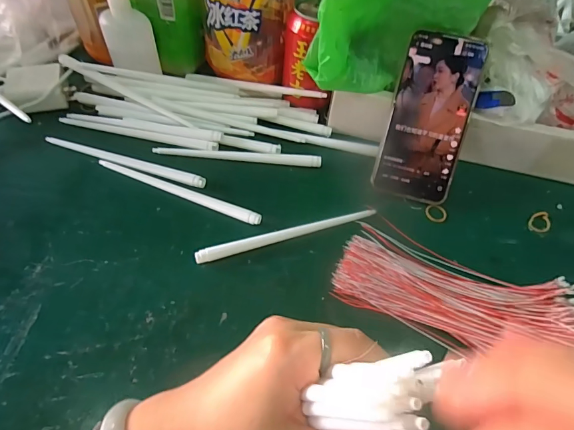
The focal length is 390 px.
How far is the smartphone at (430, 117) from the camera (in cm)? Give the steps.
Edges: (453, 34), (406, 198)
Real size across the line of sight ≈ 17.0 cm
Size in pixels = sqrt((453 - 406)^2 + (198 - 34)^2) = 171 px
Distance = focal length * real size / size in pixels = 390 * 17.0 / 171 = 38.8 cm
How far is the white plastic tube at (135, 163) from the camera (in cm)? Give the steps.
Edges: (47, 142), (206, 183)
Real size across the line of sight ≈ 17.2 cm
Size in pixels = sqrt((206 - 47)^2 + (183 - 142)^2) = 164 px
Distance = focal length * real size / size in pixels = 390 * 17.2 / 164 = 40.9 cm
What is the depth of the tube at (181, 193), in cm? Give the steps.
Edges: (98, 161), (261, 221)
Real size across the line of sight ≈ 17.2 cm
Size in pixels = sqrt((261 - 98)^2 + (221 - 161)^2) = 174 px
Distance = focal length * real size / size in pixels = 390 * 17.2 / 174 = 38.6 cm
